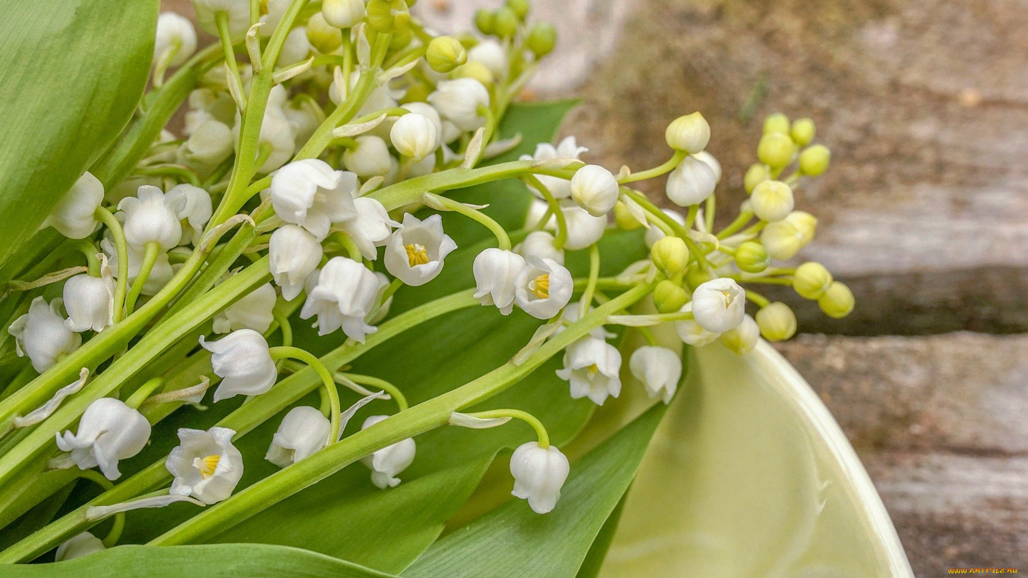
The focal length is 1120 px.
I'd like to know the width of the curved stem at (325, 380). 0.1 cm
Distance of the drooping flower bell at (106, 436) from the lens? 10.8 cm
Tell me how far it is between the curved stem at (325, 380) and the drooping flower bell at (106, 436). 2.2 cm
